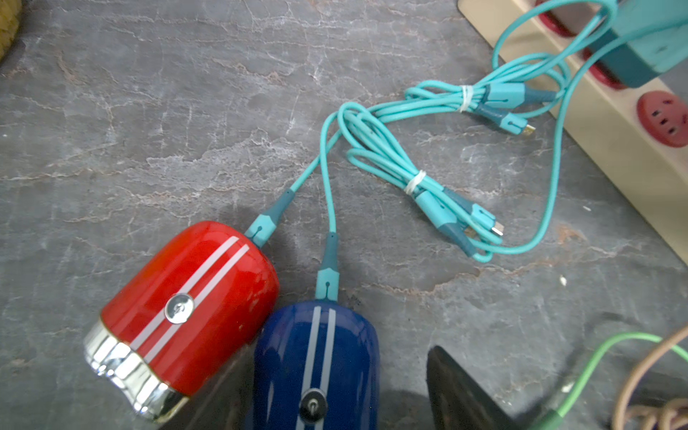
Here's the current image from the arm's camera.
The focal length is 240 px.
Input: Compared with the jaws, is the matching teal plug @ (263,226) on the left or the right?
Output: left
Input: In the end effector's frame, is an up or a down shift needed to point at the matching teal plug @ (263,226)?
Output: up
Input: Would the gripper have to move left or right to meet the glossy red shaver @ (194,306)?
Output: left
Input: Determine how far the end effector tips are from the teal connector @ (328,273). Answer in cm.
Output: 3.4 cm
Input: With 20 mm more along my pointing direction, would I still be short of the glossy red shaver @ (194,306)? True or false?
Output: false
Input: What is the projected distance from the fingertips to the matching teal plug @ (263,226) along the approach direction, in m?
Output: 0.043 m
